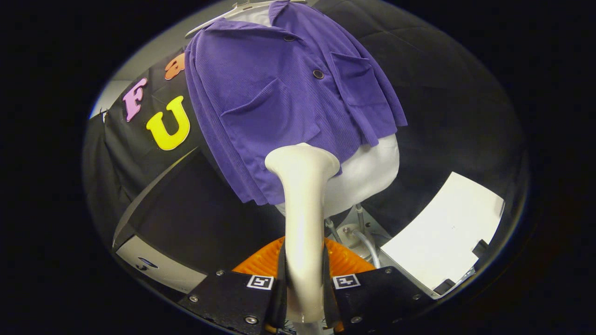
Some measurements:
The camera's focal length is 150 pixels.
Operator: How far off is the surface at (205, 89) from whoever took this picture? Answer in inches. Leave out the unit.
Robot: 7.5
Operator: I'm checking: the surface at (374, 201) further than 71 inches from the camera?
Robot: No.
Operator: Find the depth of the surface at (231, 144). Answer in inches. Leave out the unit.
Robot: 9.4
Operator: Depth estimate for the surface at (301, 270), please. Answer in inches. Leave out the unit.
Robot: 3.4
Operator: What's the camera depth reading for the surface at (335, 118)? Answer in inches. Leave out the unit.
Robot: 9.2
